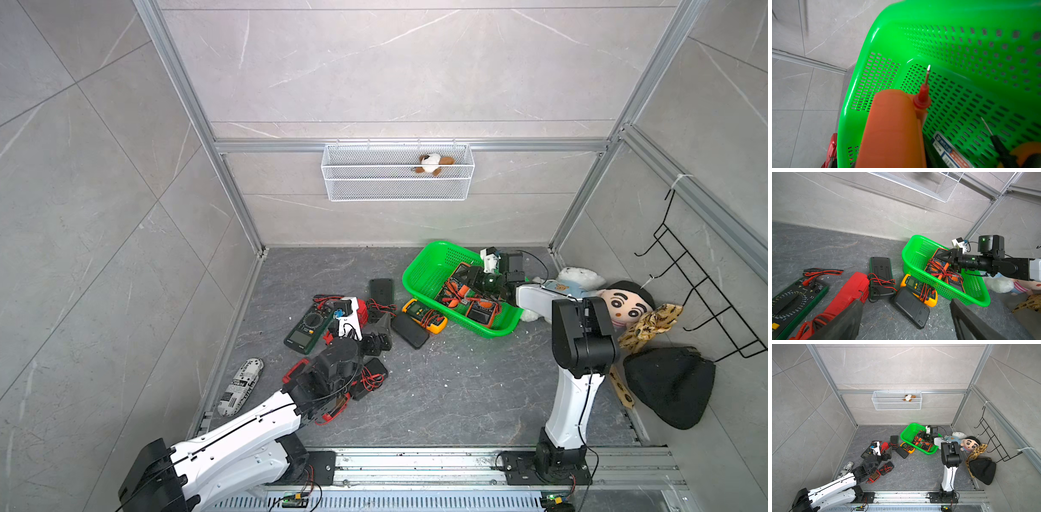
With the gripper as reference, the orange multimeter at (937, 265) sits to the right.
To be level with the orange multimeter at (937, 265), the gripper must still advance 28.8cm.
